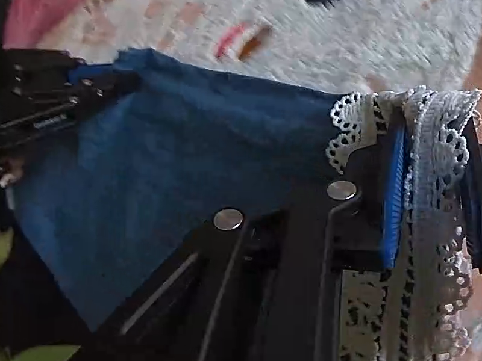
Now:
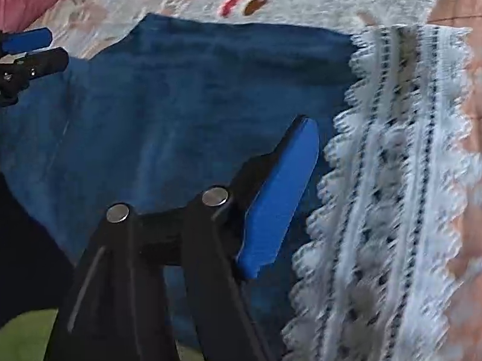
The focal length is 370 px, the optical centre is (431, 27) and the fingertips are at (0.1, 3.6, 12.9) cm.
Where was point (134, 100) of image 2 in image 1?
[121, 156]
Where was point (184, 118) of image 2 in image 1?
[161, 191]
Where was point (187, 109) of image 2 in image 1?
[163, 180]
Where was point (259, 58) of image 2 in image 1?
[230, 127]
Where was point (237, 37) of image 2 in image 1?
[216, 91]
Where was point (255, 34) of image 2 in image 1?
[233, 90]
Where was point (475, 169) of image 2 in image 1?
out of view
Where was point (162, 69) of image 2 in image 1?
[145, 121]
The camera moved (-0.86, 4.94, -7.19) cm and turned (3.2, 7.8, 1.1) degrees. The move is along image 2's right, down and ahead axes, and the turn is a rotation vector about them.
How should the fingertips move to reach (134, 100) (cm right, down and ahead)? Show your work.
Same point in image 1: (121, 156)
Lens distortion: too large to triangulate
Depth by eye ~ 21.8 cm
Right of the camera ~ -23.4 cm
Down from the camera ~ 5.8 cm
From the fingertips = (right, down, depth) - fingertips = (-23.4, 5.8, 21.8) - (0.1, 3.6, 12.9) = (-23.5, 2.2, 8.9) cm
Is that point where the fingertips would close? no
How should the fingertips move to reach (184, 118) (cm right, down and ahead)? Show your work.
Same point in image 1: (161, 191)
Lens distortion: too large to triangulate
Depth by eye ~ 20.1 cm
Right of the camera ~ -16.4 cm
Down from the camera ~ 6.1 cm
From the fingertips = (right, down, depth) - fingertips = (-16.4, 6.1, 20.1) - (0.1, 3.6, 12.9) = (-16.5, 2.5, 7.2) cm
Is that point where the fingertips would close? no
